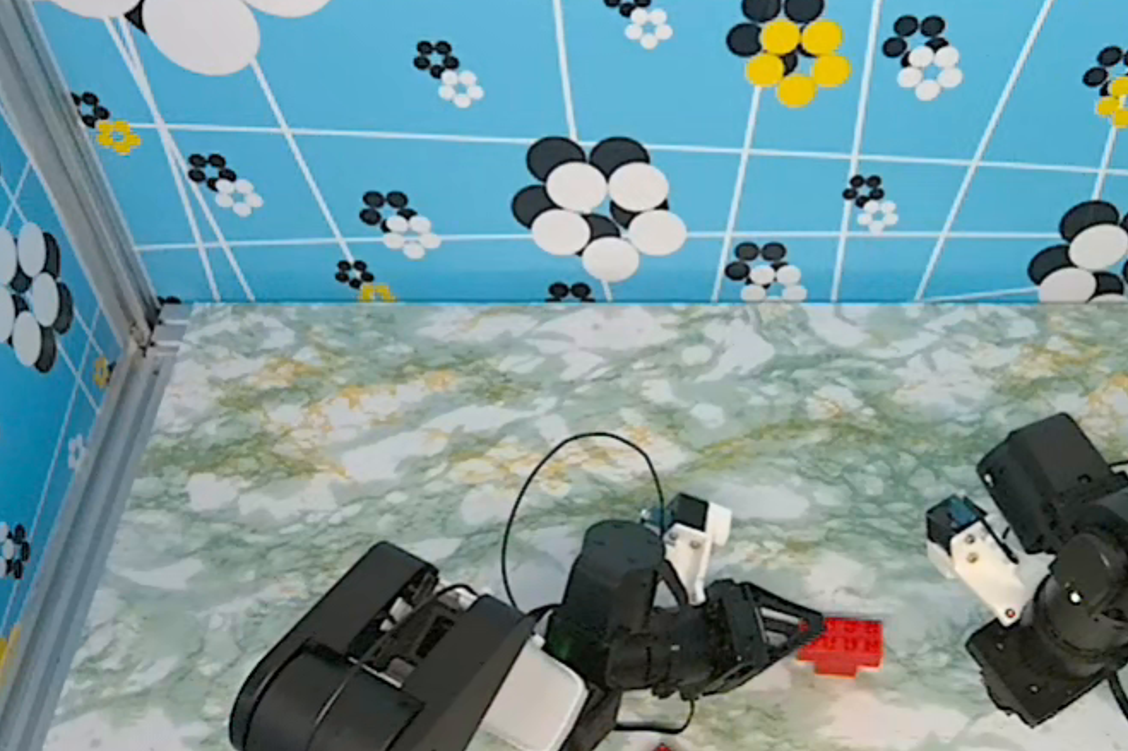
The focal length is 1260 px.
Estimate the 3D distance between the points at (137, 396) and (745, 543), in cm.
59.8
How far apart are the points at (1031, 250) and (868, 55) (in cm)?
28.7
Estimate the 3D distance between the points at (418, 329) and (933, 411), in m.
0.496
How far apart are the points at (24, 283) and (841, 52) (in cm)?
72.5
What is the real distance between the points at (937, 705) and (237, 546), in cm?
58.9
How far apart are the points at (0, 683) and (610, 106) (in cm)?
70.2
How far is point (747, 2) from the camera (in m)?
1.021
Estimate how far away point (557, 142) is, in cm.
111.5
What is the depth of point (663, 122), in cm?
111.7
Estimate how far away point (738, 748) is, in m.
0.943
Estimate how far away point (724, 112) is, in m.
1.100
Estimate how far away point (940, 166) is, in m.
1.134
